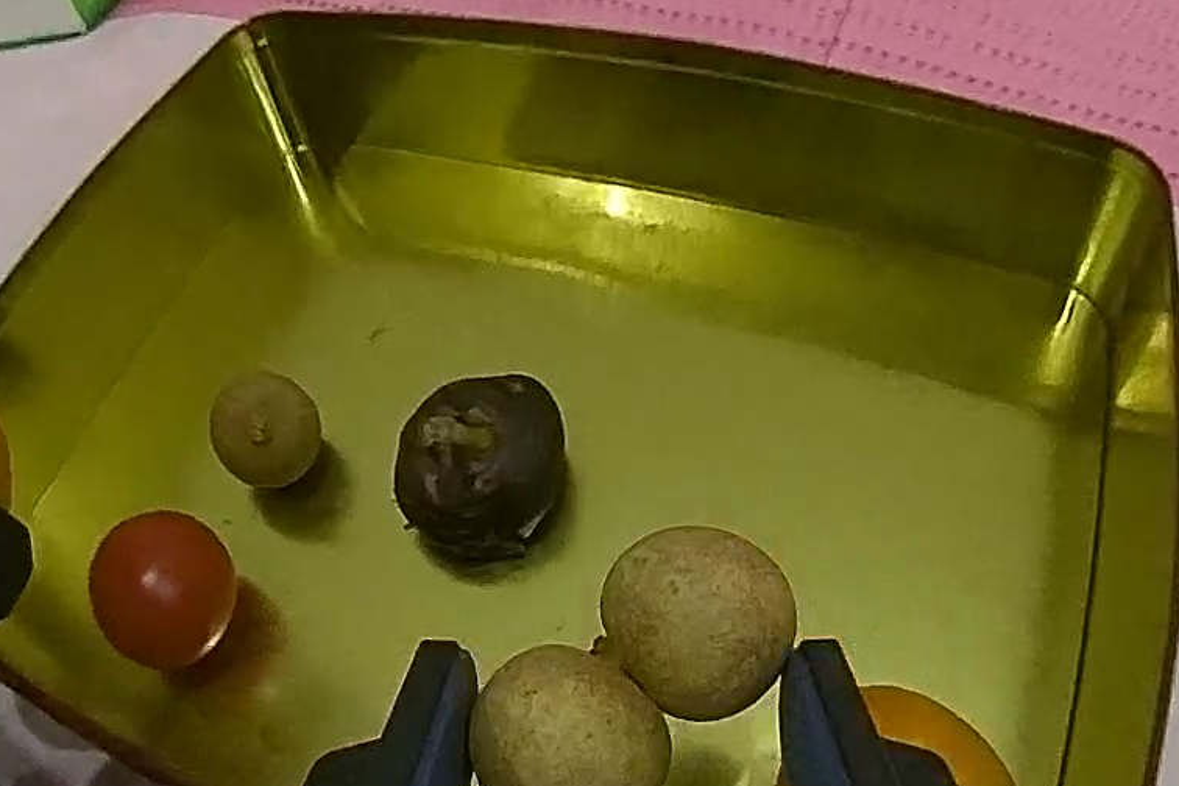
Would the dark wrinkled fruit located at <479, 449> go between two walls 0.7 inches apart? Return a boolean. Answer: false
